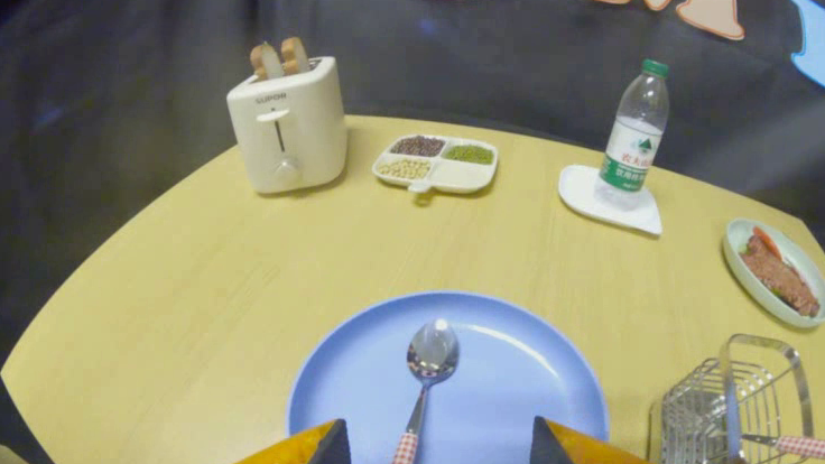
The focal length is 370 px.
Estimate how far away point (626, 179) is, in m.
0.398
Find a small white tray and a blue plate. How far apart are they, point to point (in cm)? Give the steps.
Small white tray: pixel (454, 176), depth ~ 44.0 cm
Blue plate: pixel (524, 378), depth ~ 25.5 cm
Difference in the image plane ~ 23.8 cm
Depth difference = 44.0 - 25.5 = 18.5 cm
Distance = sqrt(difference in the image plane**2 + depth difference**2) = sqrt(23.8**2 + 18.5**2) = 30.1 cm
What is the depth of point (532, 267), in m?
0.353
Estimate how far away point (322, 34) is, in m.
0.558
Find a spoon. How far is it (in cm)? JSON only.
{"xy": [434, 346], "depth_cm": 26.4}
